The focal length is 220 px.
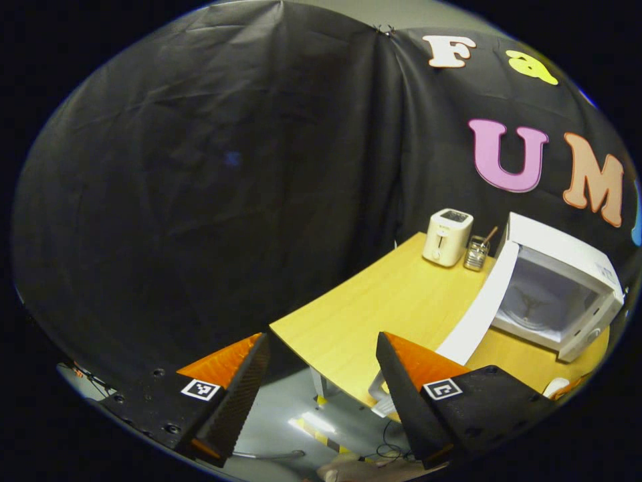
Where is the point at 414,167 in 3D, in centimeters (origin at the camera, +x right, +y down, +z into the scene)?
(39.5, -35.4, 79.4)

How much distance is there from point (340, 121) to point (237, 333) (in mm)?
823

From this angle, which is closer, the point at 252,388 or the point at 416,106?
the point at 252,388

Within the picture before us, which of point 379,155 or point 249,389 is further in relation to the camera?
point 379,155

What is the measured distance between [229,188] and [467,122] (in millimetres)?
875

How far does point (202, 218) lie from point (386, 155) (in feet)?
2.290

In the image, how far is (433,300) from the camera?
0.482m

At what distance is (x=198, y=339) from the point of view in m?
0.504

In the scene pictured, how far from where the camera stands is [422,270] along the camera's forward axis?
2.002 ft

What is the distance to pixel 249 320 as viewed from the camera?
59.7cm

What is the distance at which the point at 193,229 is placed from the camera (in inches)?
16.88

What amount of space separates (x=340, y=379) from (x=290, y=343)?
0.438 feet

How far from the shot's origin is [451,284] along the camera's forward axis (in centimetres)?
53.3

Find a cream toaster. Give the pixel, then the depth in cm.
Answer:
[447, 237], 57.6 cm

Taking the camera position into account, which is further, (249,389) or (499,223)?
(499,223)

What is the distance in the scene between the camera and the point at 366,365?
12.96 inches

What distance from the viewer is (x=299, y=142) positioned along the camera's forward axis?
52.4cm

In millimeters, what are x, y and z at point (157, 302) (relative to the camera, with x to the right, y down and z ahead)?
(-419, 176, 406)
